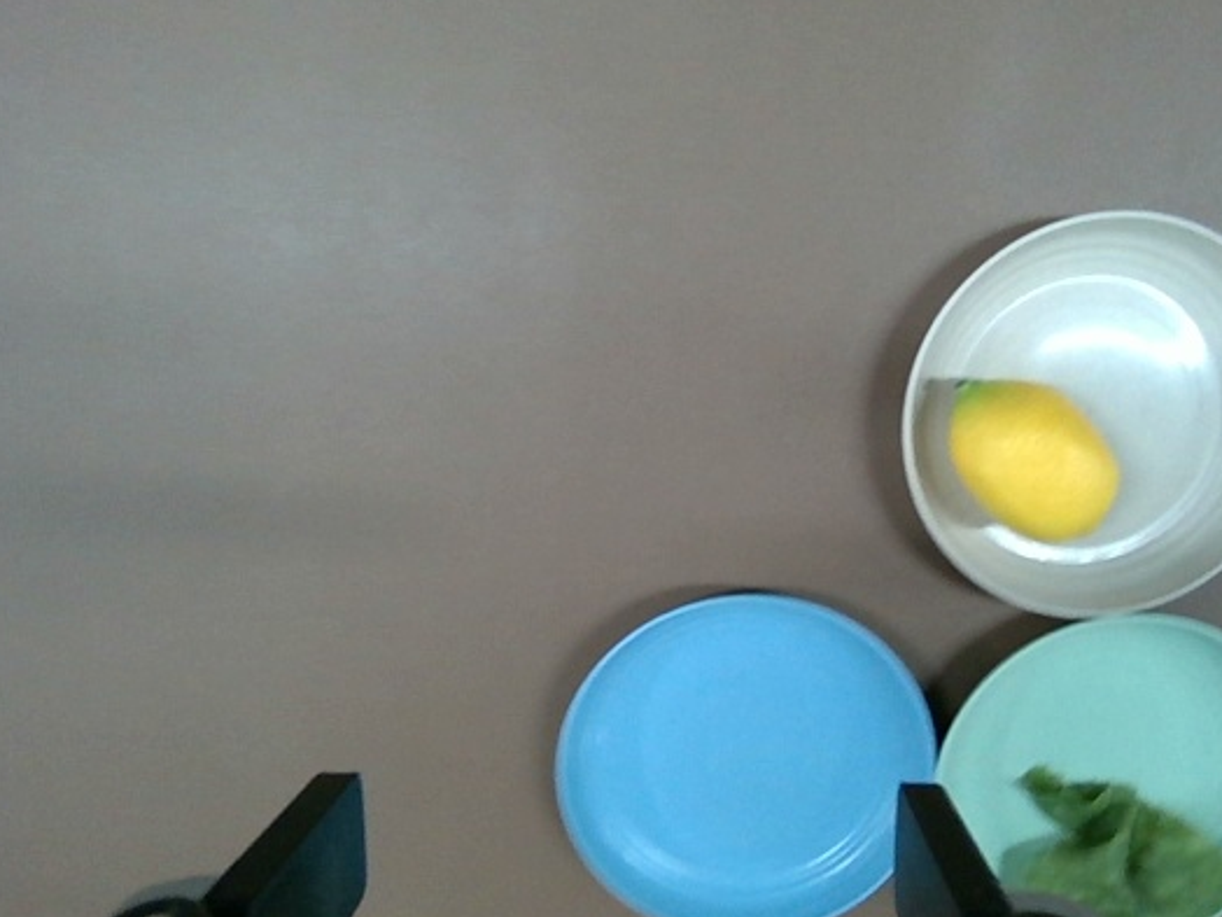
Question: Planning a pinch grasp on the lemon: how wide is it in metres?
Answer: 0.072 metres.

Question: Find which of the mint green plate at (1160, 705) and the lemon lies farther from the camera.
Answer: The mint green plate.

